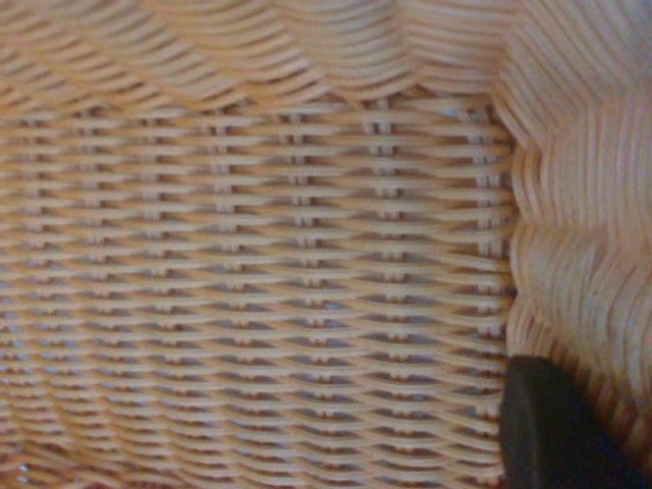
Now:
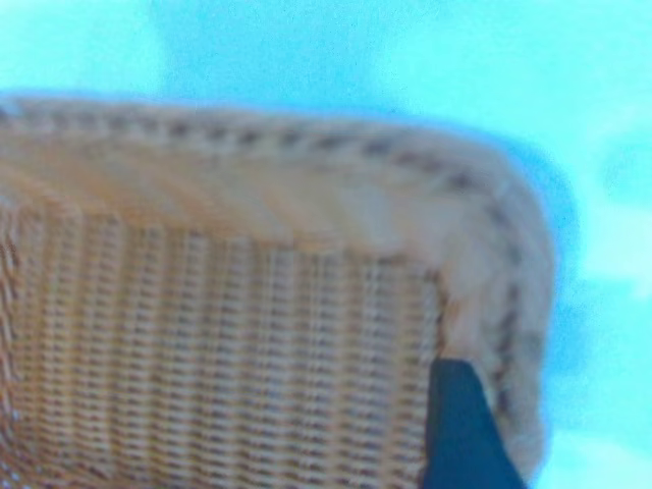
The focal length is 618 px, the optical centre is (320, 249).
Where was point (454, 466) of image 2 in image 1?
on the gripper
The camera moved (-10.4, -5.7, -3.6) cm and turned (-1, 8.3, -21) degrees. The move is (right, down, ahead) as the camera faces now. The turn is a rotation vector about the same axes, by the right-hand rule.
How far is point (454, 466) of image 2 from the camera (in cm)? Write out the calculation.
In image 1: it moves with the camera, so can't triangulate
Estimated depth ~ 8.7 cm
